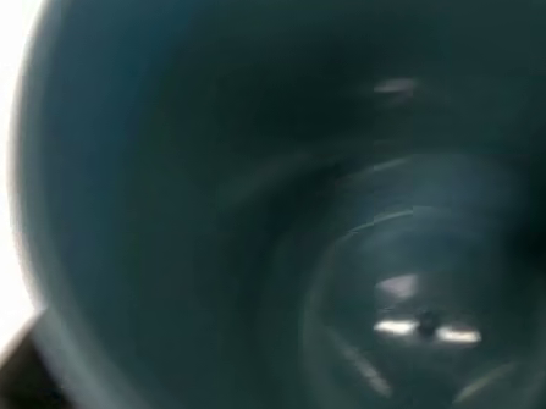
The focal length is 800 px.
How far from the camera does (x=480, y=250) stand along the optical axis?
0.148 metres

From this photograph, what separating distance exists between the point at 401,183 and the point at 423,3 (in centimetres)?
4.5

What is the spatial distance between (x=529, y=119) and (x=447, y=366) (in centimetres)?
4.8

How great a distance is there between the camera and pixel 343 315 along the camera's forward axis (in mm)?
150

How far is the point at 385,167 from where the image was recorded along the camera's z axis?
0.491ft

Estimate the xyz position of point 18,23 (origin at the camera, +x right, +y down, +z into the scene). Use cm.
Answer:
(-6.0, -4.3, 20.0)

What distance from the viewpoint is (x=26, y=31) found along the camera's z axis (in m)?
0.198

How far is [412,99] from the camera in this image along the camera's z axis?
0.442 feet

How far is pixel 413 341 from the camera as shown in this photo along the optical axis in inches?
5.76

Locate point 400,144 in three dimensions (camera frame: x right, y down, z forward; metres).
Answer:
(0.024, -0.011, 0.145)

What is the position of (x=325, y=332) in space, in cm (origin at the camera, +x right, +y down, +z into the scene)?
(1.0, 2.4, 14.9)

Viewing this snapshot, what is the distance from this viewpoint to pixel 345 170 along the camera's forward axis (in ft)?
0.486

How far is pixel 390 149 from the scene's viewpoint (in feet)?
0.481

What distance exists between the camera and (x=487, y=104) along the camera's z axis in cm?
13.2
